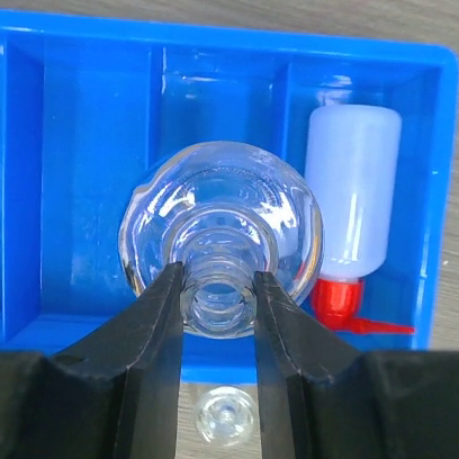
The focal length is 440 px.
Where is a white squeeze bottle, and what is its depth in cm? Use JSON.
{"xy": [352, 150], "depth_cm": 27.2}
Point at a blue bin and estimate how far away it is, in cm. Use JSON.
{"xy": [17, 126], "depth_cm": 27.0}
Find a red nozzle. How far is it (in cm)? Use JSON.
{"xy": [334, 300], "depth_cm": 29.6}
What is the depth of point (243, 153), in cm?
16.0
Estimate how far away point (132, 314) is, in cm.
10.1
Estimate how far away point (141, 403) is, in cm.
6.9
